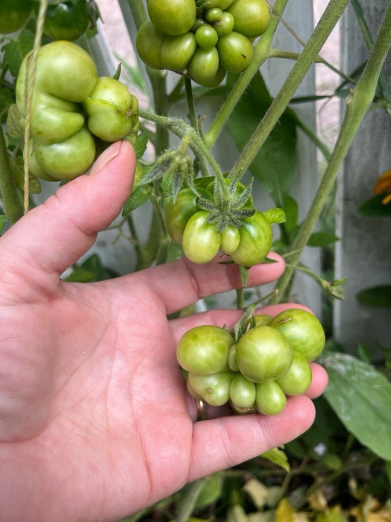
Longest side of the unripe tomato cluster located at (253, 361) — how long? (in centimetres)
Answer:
5.2 cm
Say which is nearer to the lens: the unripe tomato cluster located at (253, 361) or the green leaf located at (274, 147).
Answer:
The unripe tomato cluster
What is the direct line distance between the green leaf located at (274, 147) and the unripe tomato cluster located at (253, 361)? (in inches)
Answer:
5.8 in
